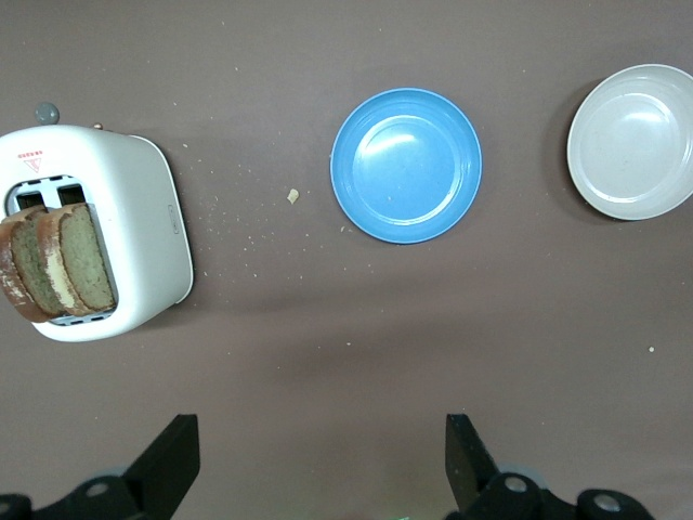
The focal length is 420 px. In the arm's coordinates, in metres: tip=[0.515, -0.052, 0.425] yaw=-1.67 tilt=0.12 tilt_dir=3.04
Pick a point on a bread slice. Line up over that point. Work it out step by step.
Bread slice: at (68, 243)
Spot straight below the gripper: (342, 244)
Error right in the picture ≈ -0.246 m
Error up in the picture ≈ 0.040 m
Picture right, in the arm's axes = (cos(yaw), sin(yaw)) = (cos(-1.67), sin(-1.67)) = (-0.099, -0.995)
Picture up, in the arm's axes = (-sin(yaw), cos(yaw)) = (0.995, -0.099)
Move = error right × picture right + error up × picture up = -0.246 × (-0.099, -0.995) + 0.040 × (0.995, -0.099) = (0.064, 0.241) m
Target = tip + move = (0.515, -0.052) + (0.064, 0.241) = (0.579, 0.189) m
Length of the move = √(0.064² + 0.241²) = 0.249 m
Already lined up (within 0.02 m)? 0.249 ≥ 0.02, so no
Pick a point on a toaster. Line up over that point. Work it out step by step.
Toaster: at (54, 167)
Spot straight below the gripper: (342, 244)
Error right in the picture ≈ -0.278 m
Error up in the picture ≈ 0.108 m
Picture right, in the arm's axes = (cos(yaw), sin(yaw)) = (cos(-1.67), sin(-1.67)) = (-0.099, -0.995)
Picture up, in the arm's axes = (-sin(yaw), cos(yaw)) = (0.995, -0.099)
Move = error right × picture right + error up × picture up = -0.278 × (-0.099, -0.995) + 0.108 × (0.995, -0.099) = (0.135, 0.266) m
Target = tip + move = (0.515, -0.052) + (0.135, 0.266) = (0.650, 0.214) m
Length of the move = √(0.135² + 0.266²) = 0.298 m
Already lined up (within 0.02 m)? 0.298 ≥ 0.02, so no
